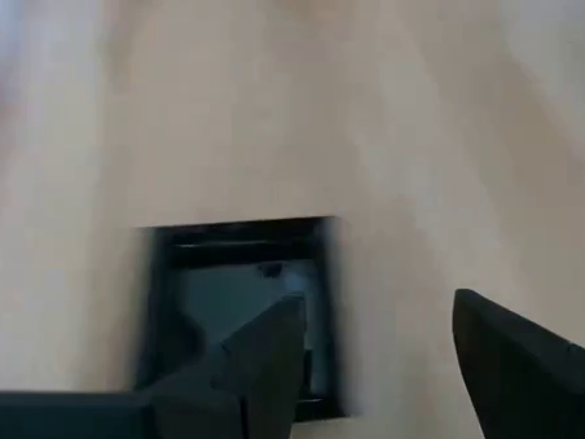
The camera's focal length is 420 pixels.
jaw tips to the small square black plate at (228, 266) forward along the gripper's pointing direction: 3 centimetres
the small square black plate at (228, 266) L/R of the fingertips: Left
